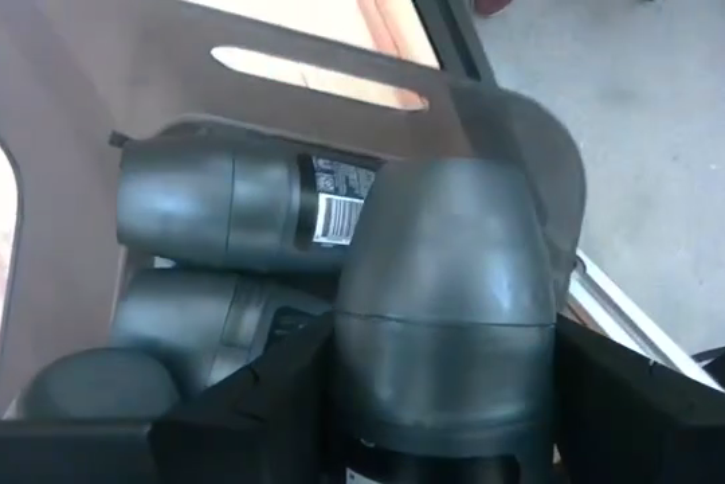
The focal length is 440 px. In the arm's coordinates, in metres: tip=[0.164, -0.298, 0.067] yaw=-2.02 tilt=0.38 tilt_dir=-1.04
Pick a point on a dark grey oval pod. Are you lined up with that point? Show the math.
Dark grey oval pod: pixel (447, 311)
Going straight down, the gripper lands at: (439, 322)
Gap right in the image ≈ -0.007 m
Gap up in the image ≈ 0.009 m
Image right, in the arm's axes = (cos(yaw), sin(yaw)) = (cos(-2.02), sin(-2.02)) = (-0.434, -0.901)
Image up, in the arm's axes = (-sin(yaw), cos(yaw)) = (0.901, -0.434)
Move = gap right × image right + gap up × image up = -0.007 × (-0.434, -0.901) + 0.009 × (0.901, -0.434) = (0.011, 0.002) m
Target = tip + move = (0.164, -0.298) + (0.011, 0.002) = (0.175, -0.296) m
Length of the move = √(0.011² + 0.002²) = 0.011 m
Lined up (within 0.02 m)? 0.011 < 0.02, so yes
